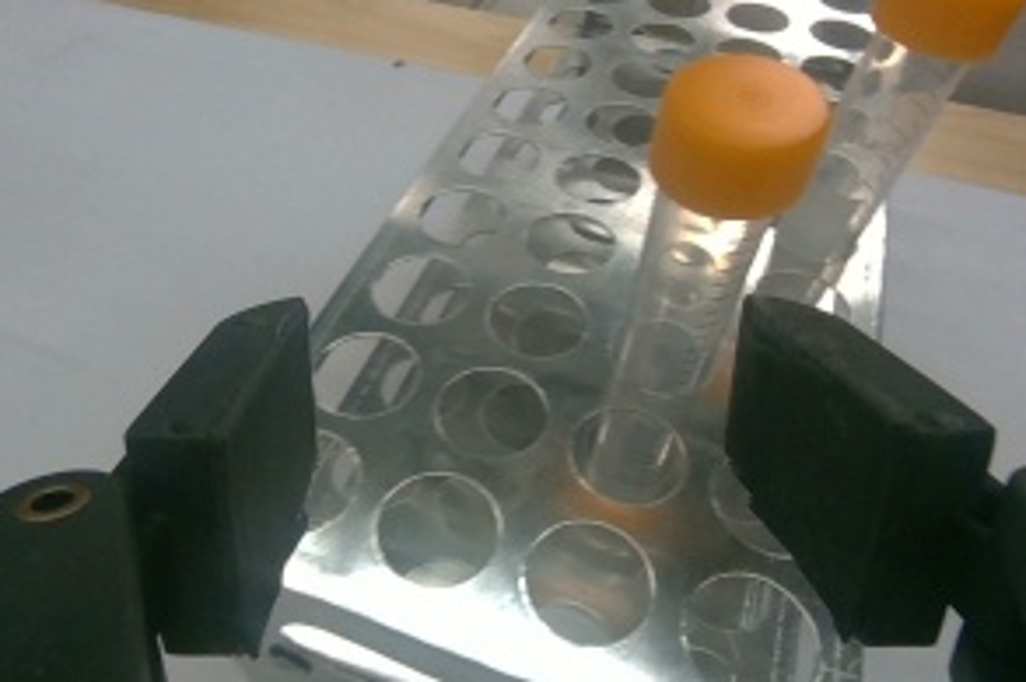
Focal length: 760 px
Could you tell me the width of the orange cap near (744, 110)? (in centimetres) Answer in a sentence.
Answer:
In reality, the orange cap near (744, 110) is 2.0 cm wide.
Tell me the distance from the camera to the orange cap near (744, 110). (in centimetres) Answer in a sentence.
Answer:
The orange cap near (744, 110) appears at a camera distance of 9.1 cm.
